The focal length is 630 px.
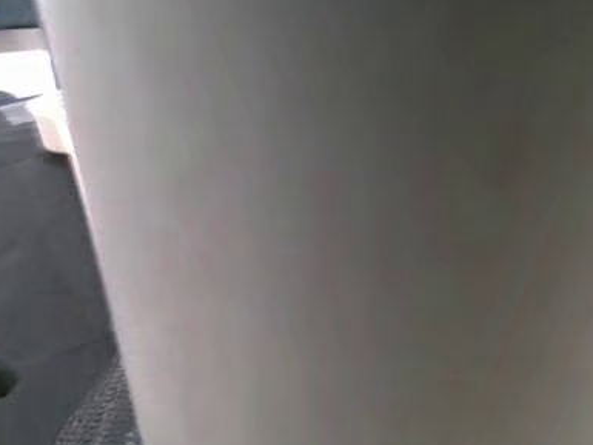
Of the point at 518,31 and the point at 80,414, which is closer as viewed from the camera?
the point at 518,31

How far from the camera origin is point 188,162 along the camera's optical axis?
0.045 metres

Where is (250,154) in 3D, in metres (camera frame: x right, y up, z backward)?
(-0.003, 0.005, -0.044)

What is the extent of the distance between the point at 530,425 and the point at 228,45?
39 mm

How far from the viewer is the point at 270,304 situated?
0.049 meters

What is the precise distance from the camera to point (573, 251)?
0.151 ft

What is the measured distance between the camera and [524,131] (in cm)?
4.2

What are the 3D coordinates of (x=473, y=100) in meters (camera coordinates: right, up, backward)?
(0.012, 0.008, -0.042)

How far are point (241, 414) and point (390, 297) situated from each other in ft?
0.057

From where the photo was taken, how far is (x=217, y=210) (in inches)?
1.82

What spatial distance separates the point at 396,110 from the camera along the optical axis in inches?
1.65

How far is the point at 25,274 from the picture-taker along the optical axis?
399 mm

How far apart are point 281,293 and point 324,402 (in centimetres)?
1.1

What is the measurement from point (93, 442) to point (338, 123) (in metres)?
0.043

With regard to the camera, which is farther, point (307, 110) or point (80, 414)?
point (80, 414)

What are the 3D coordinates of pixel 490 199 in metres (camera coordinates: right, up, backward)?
(0.013, 0.002, -0.044)

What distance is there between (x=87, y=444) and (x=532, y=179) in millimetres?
50

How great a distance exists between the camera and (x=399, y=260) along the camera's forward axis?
1.81 inches

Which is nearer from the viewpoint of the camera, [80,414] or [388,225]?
[388,225]

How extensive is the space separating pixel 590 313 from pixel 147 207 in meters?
0.035

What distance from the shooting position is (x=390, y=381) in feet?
0.165
